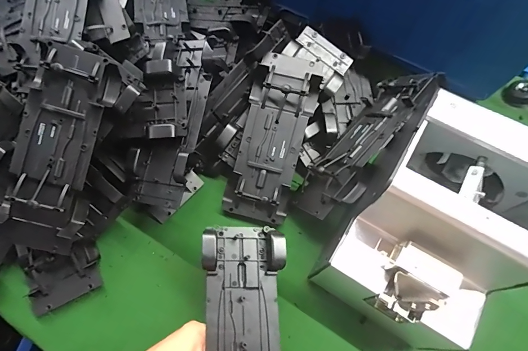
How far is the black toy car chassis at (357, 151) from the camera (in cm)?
34.9
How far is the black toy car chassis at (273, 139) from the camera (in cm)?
37.7
